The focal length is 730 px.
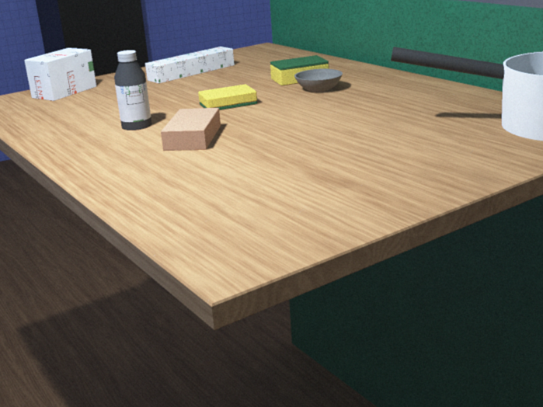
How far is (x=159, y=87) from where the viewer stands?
1522 millimetres

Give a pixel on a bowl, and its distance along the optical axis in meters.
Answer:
[318,75], 1.449 meters

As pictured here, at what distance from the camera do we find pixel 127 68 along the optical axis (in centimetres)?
121.5

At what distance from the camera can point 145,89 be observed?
4.067 ft

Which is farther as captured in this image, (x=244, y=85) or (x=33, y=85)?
(x=33, y=85)

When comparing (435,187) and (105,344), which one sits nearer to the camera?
(435,187)

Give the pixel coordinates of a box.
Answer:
[191, 129]

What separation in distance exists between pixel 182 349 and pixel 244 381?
0.870ft

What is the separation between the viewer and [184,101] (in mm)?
1405

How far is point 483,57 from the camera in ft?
4.463

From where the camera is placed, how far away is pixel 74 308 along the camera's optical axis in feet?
8.404

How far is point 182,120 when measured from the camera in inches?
46.01

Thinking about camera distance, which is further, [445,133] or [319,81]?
[319,81]

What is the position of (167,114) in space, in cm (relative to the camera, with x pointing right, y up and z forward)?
(-18.8, 16.1, 132.7)

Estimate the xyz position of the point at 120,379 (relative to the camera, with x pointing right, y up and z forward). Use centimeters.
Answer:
(-44.4, -51.9, 216.6)

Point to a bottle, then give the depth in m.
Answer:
[132,92], 1.223 m

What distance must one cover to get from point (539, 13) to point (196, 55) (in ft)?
2.356

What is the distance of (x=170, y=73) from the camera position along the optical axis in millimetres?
1565

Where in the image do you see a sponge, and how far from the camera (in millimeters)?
(227, 97), 1325 millimeters

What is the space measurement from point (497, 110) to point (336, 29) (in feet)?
1.894

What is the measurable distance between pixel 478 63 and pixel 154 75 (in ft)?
2.368
